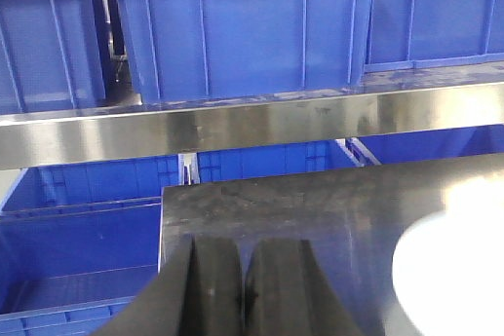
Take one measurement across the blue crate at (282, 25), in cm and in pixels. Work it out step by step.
Actual span ≈ 32.6 cm
Opposite edges: (123, 33), (368, 21)
Apparent span = √((368 − 123)² + (33 − 21)²) = 245 px
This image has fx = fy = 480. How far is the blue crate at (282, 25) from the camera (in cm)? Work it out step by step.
Distance = focal length × actual span / apparent span = 480 × 32.6 / 245 = 63.9 cm
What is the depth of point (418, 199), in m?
0.573
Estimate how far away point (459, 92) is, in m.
0.625
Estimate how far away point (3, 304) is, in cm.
107.0
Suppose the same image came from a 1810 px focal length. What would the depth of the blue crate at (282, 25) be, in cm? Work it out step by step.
Distance = focal length × actual span / apparent span = 1810 × 32.6 / 245 = 240.8 cm
